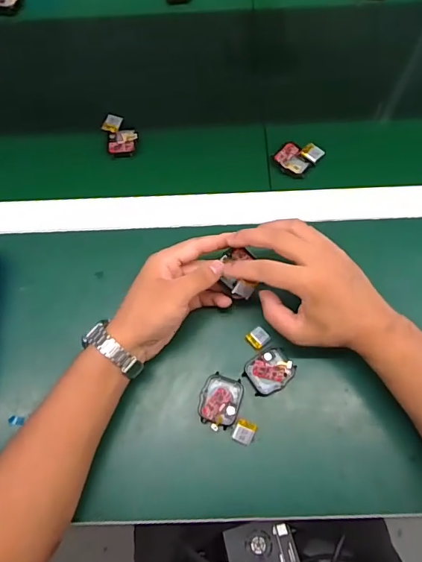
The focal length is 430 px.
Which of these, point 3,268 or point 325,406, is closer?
point 325,406

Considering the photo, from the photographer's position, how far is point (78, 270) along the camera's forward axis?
47.4cm

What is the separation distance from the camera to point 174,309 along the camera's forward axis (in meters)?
0.378

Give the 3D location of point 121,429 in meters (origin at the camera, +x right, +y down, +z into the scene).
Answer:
(-0.086, 0.142, 0.412)

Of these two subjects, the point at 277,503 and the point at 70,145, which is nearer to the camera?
the point at 277,503

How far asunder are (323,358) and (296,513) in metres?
0.143

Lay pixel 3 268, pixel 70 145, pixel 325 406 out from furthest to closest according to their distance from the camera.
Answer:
1. pixel 70 145
2. pixel 3 268
3. pixel 325 406

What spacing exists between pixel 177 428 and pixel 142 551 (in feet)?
0.861

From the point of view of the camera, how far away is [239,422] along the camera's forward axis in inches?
16.16

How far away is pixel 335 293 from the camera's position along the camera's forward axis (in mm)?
354

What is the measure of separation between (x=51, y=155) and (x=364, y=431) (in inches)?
24.81

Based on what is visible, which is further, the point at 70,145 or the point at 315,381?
the point at 70,145

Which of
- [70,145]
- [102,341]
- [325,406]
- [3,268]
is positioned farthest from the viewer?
[70,145]

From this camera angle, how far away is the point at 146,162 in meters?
0.818

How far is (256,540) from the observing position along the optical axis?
47.2 centimetres

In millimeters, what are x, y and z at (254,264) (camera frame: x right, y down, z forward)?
(37, -14, 368)

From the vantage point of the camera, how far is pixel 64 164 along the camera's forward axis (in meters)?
0.746

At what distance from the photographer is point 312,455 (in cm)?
40.7

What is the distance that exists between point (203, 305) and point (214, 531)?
281 millimetres

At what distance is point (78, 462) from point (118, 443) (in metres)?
0.043

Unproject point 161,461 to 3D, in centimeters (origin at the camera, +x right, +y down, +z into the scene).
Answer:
(-4.6, 16.9, 40.5)

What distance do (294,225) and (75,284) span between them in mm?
246

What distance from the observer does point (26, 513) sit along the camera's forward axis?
336mm
